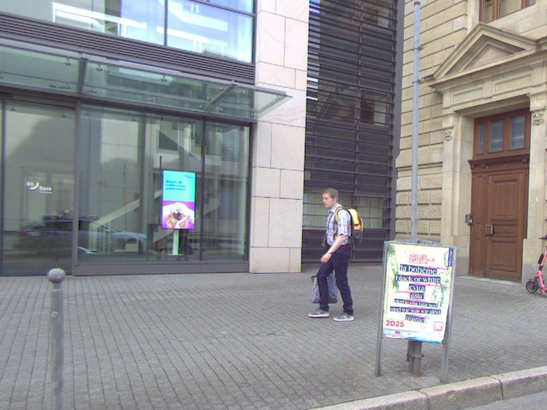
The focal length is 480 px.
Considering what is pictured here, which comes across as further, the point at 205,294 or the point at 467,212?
the point at 467,212

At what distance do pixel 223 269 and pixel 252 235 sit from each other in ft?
3.20

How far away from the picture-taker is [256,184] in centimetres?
1118

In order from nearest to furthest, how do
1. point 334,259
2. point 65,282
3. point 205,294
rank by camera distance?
point 334,259
point 205,294
point 65,282

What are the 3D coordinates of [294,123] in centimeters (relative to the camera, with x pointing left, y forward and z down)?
(-53, 1161, -185)

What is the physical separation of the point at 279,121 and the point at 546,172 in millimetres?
6009

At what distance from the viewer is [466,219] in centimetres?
1189

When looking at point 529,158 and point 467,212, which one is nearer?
point 529,158

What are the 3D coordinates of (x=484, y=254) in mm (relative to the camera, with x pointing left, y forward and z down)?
(-5281, 11374, 1183)

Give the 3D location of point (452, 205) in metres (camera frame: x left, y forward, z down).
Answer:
(-4.56, 11.79, -0.01)

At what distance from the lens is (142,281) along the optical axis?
911cm

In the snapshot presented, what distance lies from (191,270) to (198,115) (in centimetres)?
327

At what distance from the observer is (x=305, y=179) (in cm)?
1290

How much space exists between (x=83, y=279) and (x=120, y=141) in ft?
72.1

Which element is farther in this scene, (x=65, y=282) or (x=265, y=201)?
(x=265, y=201)

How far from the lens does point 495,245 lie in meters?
11.1

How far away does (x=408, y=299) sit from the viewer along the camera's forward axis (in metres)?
4.33

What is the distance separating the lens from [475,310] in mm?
7139

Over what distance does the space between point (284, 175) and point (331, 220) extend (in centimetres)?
496

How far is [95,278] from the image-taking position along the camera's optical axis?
919 centimetres

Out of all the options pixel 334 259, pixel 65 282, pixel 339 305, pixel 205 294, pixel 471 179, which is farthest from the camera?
pixel 471 179

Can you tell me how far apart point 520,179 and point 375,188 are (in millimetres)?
4180

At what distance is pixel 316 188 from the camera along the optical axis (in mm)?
13692
